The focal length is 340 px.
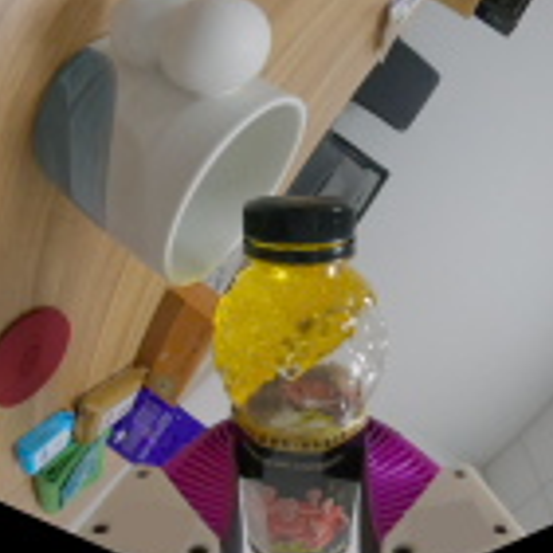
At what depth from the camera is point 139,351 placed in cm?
41.6

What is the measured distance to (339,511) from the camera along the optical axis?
11.3 cm

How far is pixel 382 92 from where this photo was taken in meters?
1.249

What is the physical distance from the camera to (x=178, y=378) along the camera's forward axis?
41.4cm

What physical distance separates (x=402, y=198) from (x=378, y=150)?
253mm

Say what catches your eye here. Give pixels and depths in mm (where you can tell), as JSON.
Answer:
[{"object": "white mug", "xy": [229, 162], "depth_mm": 168}, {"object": "red disc", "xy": [25, 354], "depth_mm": 182}, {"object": "clear bottle", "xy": [300, 362]}, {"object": "black cap", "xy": [296, 233], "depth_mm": 95}]

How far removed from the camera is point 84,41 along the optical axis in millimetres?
98

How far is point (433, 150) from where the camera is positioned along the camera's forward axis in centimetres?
143.9

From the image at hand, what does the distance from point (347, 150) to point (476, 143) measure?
0.746 meters

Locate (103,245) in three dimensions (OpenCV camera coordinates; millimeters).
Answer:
(-123, -23, 220)

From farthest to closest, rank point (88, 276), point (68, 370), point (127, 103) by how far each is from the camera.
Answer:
point (68, 370), point (88, 276), point (127, 103)

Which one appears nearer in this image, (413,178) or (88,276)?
(88,276)

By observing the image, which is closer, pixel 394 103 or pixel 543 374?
pixel 394 103

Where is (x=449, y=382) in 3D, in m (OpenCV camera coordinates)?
(0.964, 0.595, 1.690)

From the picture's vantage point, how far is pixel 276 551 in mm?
123

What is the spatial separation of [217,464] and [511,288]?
6.144 feet

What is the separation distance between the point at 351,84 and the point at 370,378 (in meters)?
0.542

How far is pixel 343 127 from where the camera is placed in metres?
1.520
